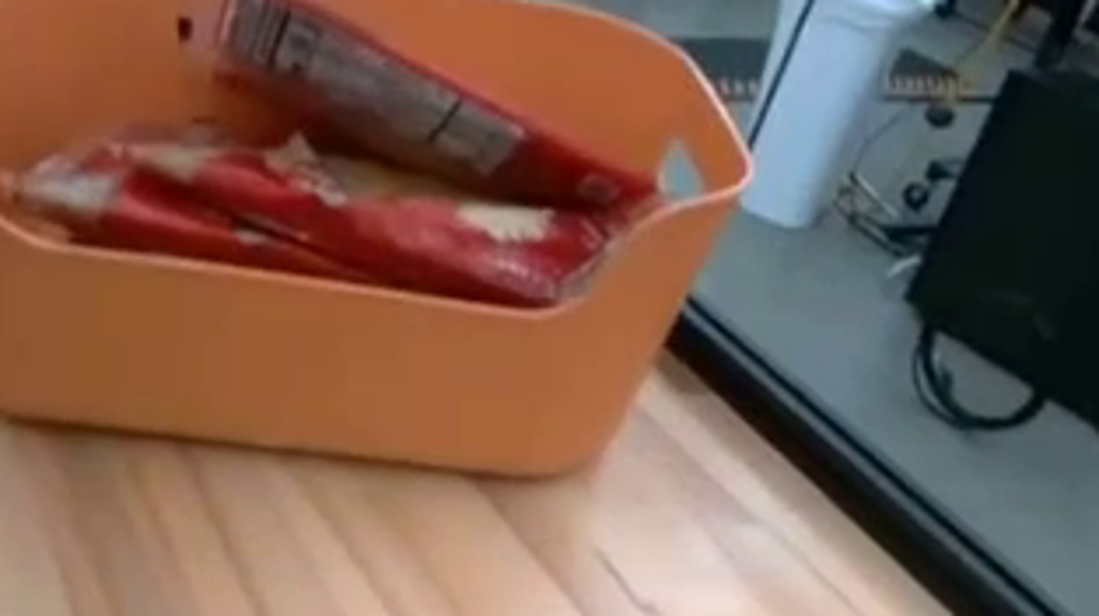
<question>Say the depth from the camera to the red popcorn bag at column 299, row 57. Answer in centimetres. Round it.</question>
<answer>38 centimetres</answer>
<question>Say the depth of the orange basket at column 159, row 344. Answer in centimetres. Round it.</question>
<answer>35 centimetres</answer>
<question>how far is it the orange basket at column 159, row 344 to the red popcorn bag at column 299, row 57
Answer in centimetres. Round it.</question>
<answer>11 centimetres</answer>
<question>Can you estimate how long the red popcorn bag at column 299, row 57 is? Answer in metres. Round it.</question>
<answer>0.14 metres</answer>
